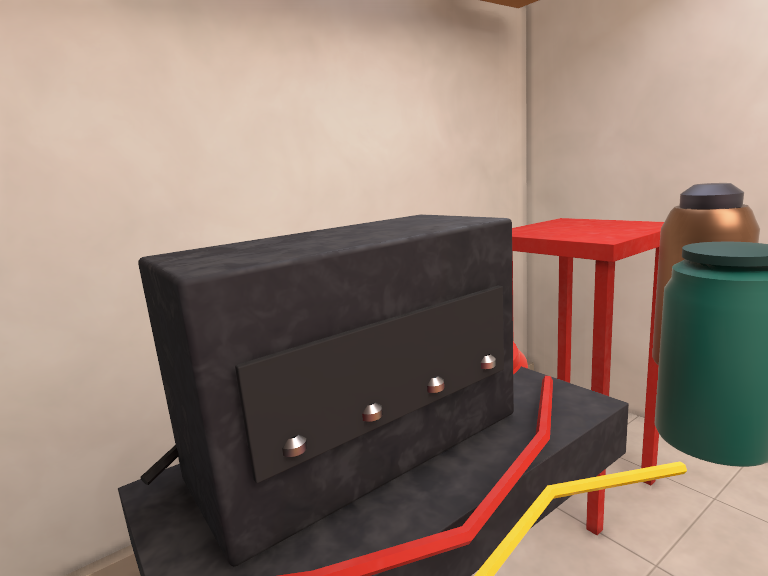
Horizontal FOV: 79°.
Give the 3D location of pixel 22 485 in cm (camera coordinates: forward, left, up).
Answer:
(135.9, 104.9, -57.3)

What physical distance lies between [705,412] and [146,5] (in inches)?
67.13

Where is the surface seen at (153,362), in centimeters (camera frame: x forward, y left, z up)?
(152.3, 74.9, -24.2)

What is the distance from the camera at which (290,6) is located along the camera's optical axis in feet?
5.294

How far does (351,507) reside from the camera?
0.617 meters

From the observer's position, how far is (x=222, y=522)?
51.8cm

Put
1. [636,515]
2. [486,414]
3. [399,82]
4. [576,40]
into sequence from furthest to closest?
1. [576,40]
2. [399,82]
3. [636,515]
4. [486,414]

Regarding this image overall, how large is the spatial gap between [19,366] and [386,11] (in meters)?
1.747

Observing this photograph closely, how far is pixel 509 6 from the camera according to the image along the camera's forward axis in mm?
2054

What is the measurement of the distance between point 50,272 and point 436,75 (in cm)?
163.0

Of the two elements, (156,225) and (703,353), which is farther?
(156,225)

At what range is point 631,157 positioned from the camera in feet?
6.743

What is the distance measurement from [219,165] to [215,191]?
0.087 m

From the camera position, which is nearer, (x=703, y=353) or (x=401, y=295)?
(x=401, y=295)

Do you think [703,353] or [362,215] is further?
[362,215]

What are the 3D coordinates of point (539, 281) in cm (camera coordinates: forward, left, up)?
(257.5, -85.5, 3.6)

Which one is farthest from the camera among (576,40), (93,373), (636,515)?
(576,40)

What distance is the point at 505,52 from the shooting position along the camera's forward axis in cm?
226.9

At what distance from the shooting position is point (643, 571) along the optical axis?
143.3 centimetres

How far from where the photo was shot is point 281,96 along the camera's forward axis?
1642mm

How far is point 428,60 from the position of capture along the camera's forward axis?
2.000 m

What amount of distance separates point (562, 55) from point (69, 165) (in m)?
2.084

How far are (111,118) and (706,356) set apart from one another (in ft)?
5.120
